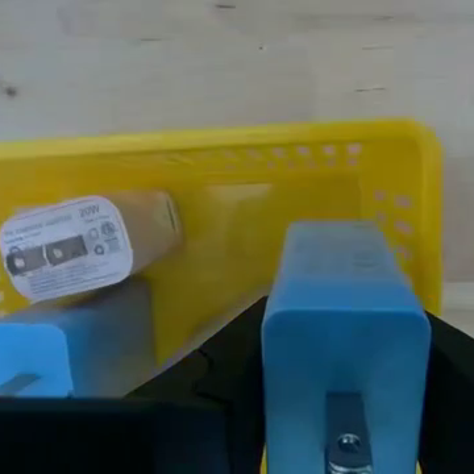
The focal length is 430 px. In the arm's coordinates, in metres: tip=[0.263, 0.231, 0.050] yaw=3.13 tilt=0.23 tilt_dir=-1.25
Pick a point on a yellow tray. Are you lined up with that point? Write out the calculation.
Yellow tray: at (254, 178)
Where the gripper would land: (331, 315)
Offset right in the picture ≈ -0.027 m
Offset up in the picture ≈ 0.036 m
Picture right, in the arm's axes = (cos(yaw), sin(yaw)) = (cos(3.13), sin(3.13)) = (-1.000, 0.012)
Picture up, in the arm's axes = (-sin(yaw), cos(yaw)) = (-0.012, -1.000)
Move = offset right × picture right + offset up × picture up = -0.027 × (-1.000, 0.012) + 0.036 × (-0.012, -1.000) = (0.027, -0.036) m
Target = tip + move = (0.263, 0.231) + (0.027, -0.036) = (0.290, 0.195) m
Distance to move = √(0.027² + (-0.036)²) = 0.045 m
Lined up (within 0.02 m)? 0.045 ≥ 0.02, so no
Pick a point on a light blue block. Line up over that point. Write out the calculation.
Light blue block: at (345, 324)
Where the gripper would land: (331, 315)
Offset right in the picture ≈ 0.002 m
Offset up in the picture ≈ 0.010 m, ignoring height (the point only appears below the landing spot because of the viewpoint)
Picture right, in the arm's axes = (cos(yaw), sin(yaw)) = (cos(3.13), sin(3.13)) = (-1.000, 0.012)
Picture up, in the arm's axes = (-sin(yaw), cos(yaw)) = (-0.012, -1.000)
Move = offset right × picture right + offset up × picture up = 0.002 × (-1.000, 0.012) + 0.010 × (-0.012, -1.000) = (-0.002, -0.010) m
Target = tip + move = (0.263, 0.231) + (-0.002, -0.010) = (0.261, 0.221) m
Distance to move = √((-0.002)² + (-0.010)²) = 0.010 m
Already lined up (within 0.02 m)? 0.010 < 0.02, so yes
